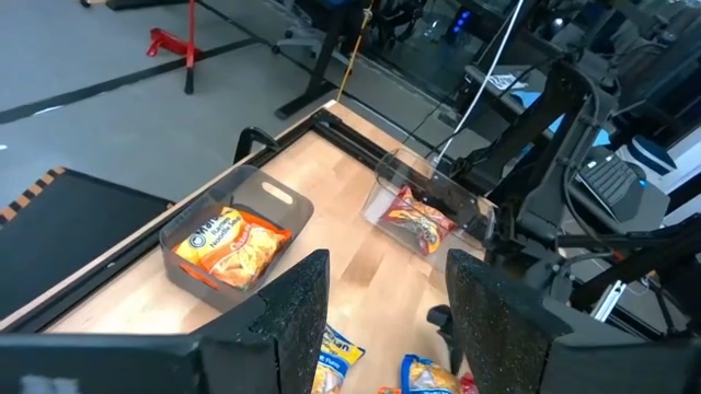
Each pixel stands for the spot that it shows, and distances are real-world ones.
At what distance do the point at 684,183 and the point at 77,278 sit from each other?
342.0 cm

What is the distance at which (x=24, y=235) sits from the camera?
3.788 ft

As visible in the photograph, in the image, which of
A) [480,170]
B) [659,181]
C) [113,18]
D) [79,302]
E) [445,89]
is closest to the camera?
[79,302]

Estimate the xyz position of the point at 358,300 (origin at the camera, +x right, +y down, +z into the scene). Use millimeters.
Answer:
(8, 161, 571)

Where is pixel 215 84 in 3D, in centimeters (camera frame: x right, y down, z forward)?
(-85.9, -71.6, 218.8)

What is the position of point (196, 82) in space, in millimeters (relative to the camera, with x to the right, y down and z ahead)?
(-948, -711, 2127)

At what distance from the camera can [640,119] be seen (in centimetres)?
304.3

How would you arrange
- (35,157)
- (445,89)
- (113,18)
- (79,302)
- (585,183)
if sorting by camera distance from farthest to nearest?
1. (445,89)
2. (113,18)
3. (35,157)
4. (585,183)
5. (79,302)

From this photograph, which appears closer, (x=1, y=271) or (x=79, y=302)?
(x=79, y=302)

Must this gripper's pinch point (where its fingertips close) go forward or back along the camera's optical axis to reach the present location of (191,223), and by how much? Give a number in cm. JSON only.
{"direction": "forward", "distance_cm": 37.4}

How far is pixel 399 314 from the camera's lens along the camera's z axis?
0.584 m

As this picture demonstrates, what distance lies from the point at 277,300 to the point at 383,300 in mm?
545

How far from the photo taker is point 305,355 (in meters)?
0.077

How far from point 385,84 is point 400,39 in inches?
39.51

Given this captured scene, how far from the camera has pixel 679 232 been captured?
633 millimetres

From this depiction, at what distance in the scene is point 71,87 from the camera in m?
1.695

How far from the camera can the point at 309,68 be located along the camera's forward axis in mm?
2818

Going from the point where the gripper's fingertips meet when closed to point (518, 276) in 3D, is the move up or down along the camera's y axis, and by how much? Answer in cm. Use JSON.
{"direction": "down", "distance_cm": 7.0}

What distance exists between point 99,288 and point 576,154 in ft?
2.065

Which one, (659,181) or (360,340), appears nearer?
(360,340)

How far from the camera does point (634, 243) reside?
2.201ft

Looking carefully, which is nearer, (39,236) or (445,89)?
(39,236)

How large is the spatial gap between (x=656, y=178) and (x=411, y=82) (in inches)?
84.78

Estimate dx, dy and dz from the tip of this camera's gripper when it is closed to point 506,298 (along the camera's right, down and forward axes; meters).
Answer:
(0.021, 0.001, -0.038)

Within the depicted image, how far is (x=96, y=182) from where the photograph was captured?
139.0 centimetres

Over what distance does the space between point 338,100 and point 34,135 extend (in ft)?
5.913

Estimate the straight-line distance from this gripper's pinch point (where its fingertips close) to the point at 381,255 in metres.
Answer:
0.556
